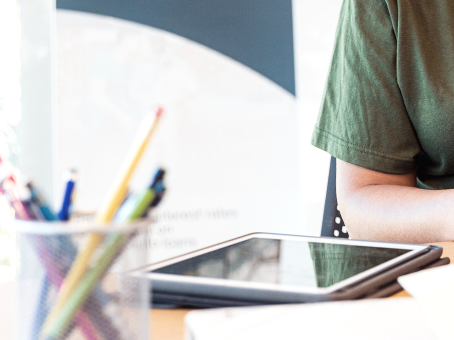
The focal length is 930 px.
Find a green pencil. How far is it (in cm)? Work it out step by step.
Location: (103, 262)
Edge pixels: (50, 337), (162, 171)
Span in pixels = sqrt((162 - 50)^2 + (337 - 171)^2) = 200 px
True span: about 12.2 cm
Depth = focal length * true span / span in pixels = 930 * 12.2 / 200 = 56.7 cm
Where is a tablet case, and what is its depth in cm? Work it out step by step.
Location: (271, 296)
Edge pixels: (151, 303), (448, 261)
Span in pixels = sqrt((448 - 151)^2 + (303 - 261)^2) = 300 px
True span: about 23.2 cm
Depth = focal length * true span / span in pixels = 930 * 23.2 / 300 = 71.9 cm
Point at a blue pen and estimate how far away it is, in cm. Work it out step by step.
Location: (67, 196)
Edge pixels: (62, 220), (74, 170)
Span in pixels = sqrt((74 - 62)^2 + (220 - 170)^2) = 51 px
True span: about 3.2 cm
Depth = focal length * true span / span in pixels = 930 * 3.2 / 51 = 58.4 cm
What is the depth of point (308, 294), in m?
0.69
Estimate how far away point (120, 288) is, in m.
0.58
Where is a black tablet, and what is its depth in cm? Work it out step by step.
Location: (287, 270)
Edge pixels: (151, 281), (447, 259)
Span in pixels = sqrt((447 - 151)^2 + (281 - 259)^2) = 297 px
True span: about 24.7 cm
Depth = focal length * true span / span in pixels = 930 * 24.7 / 297 = 77.3 cm
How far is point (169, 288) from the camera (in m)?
0.73
